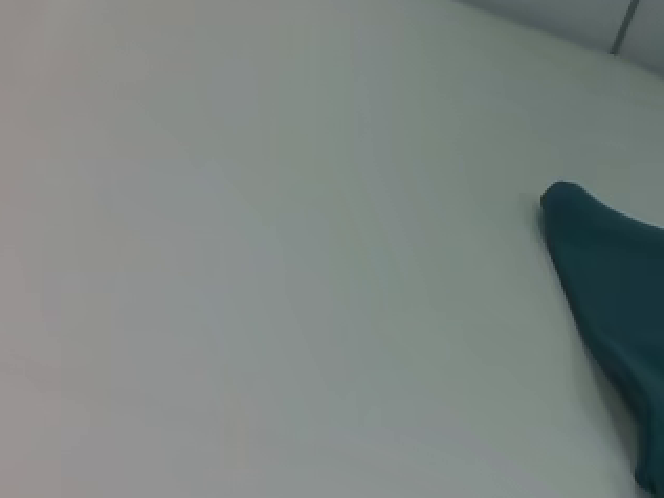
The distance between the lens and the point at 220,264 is 46.4cm.
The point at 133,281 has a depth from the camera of 43.5cm.
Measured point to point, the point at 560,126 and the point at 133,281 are 36.7cm apart.
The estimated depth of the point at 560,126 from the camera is 73.3cm.
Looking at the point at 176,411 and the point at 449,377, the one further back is the point at 449,377.
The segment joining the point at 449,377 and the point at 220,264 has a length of 9.2cm.
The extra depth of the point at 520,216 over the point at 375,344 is 14.6cm.
